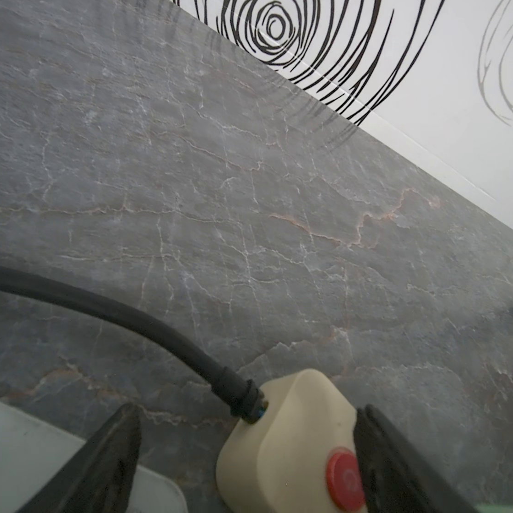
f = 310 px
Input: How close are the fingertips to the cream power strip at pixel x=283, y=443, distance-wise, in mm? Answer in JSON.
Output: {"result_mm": 15}
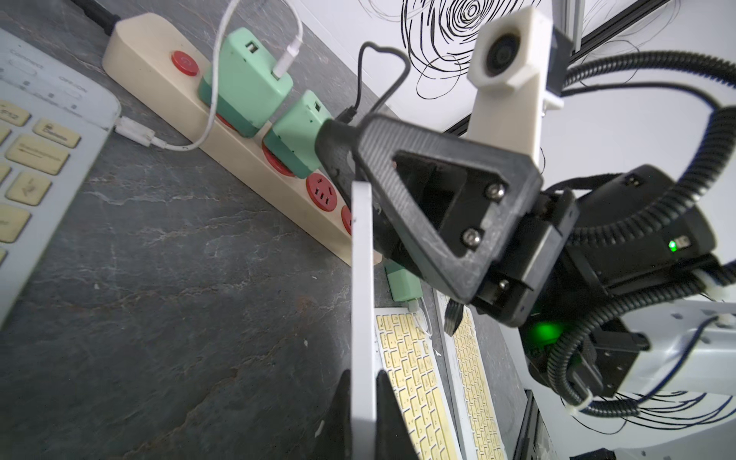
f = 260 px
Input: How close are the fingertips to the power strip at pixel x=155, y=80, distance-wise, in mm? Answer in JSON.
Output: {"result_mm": 199}
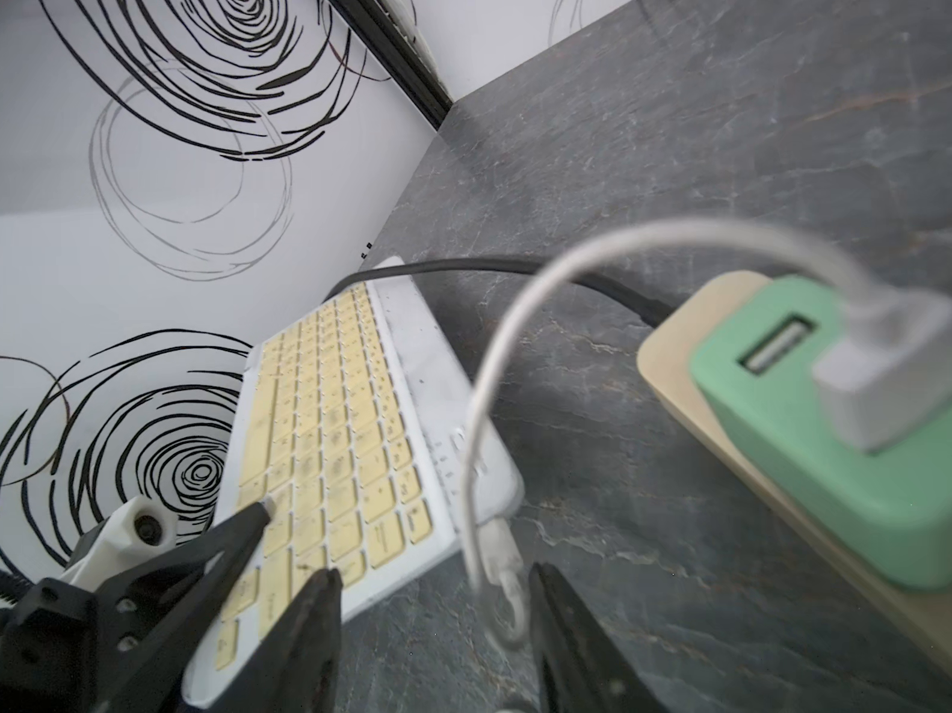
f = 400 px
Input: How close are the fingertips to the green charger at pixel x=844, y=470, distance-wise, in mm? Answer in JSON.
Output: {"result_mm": 77}
